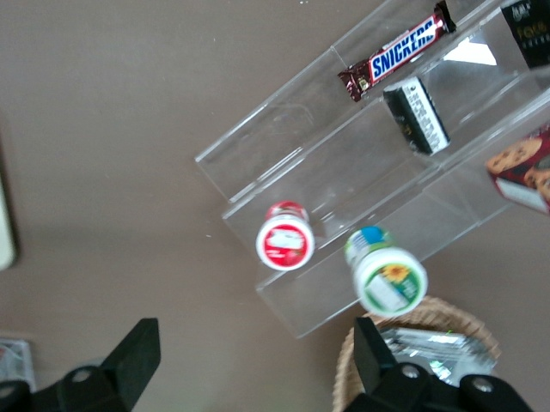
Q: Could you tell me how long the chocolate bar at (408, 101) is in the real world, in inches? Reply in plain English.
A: Around 3.1 in long.
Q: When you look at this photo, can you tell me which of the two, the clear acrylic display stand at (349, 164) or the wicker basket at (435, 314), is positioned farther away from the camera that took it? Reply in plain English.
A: My answer is the wicker basket.
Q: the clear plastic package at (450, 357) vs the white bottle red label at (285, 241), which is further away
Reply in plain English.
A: The more distant is the clear plastic package.
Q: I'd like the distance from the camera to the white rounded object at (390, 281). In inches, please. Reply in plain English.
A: Maybe 10.3 in.
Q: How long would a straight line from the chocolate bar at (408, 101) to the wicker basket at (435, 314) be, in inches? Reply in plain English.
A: Roughly 13.1 in in a straight line.
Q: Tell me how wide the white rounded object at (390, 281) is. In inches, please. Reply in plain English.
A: Roughly 2.2 in.
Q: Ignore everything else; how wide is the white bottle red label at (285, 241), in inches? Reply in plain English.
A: Somewhere near 2.1 in.
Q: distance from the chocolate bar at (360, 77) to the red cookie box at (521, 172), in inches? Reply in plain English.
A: Best guess: 8.3 in.
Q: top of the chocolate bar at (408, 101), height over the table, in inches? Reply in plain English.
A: It reaches 5.6 in.
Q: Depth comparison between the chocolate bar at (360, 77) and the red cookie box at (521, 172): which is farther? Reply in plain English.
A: The chocolate bar is the farther one.
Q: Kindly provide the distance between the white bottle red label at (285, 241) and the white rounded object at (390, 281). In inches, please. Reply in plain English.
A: Roughly 4.1 in.
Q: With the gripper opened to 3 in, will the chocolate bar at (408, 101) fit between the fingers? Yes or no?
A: yes
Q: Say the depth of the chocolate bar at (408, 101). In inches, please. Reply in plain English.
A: 12.2 in, roughly.
